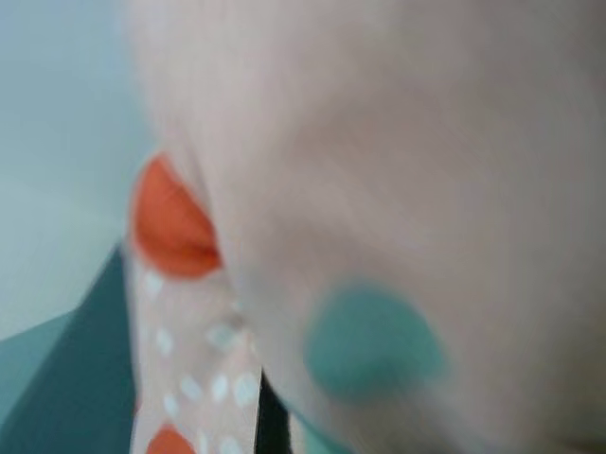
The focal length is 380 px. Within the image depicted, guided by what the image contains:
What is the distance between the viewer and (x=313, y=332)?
61mm

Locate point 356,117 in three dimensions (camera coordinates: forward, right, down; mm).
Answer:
(54, 7, -15)

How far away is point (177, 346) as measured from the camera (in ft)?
0.37

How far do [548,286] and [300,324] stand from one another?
3.5cm

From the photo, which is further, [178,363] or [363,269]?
[178,363]

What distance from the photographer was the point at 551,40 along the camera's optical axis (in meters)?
0.05

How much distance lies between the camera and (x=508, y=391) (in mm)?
48

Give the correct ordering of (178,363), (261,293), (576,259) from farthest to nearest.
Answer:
1. (178,363)
2. (261,293)
3. (576,259)

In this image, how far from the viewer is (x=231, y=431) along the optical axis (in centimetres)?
10.3

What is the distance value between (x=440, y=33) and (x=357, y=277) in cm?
3.4

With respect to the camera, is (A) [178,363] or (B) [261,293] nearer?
(B) [261,293]

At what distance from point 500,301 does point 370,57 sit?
0.04 m

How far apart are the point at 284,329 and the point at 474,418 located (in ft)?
0.10

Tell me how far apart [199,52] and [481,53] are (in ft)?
0.16

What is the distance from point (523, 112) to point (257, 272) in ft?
0.15

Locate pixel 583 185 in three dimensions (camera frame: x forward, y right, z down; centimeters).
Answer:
(4.6, 3.4, -0.4)

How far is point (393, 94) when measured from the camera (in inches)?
2.04

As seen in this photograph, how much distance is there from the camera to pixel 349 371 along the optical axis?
0.06m

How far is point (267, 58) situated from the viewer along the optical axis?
0.06m

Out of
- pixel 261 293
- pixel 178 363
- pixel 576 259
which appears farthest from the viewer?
pixel 178 363

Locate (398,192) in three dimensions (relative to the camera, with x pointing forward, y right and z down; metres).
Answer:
(0.051, 0.013, -0.004)

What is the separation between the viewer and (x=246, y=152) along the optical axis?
0.203 ft

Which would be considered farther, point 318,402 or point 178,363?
point 178,363
